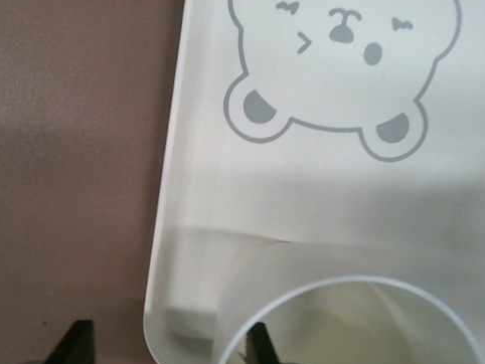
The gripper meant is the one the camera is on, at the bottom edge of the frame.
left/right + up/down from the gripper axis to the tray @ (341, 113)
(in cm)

right: 7.7, up: 10.3

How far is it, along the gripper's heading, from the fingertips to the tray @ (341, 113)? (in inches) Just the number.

0.8

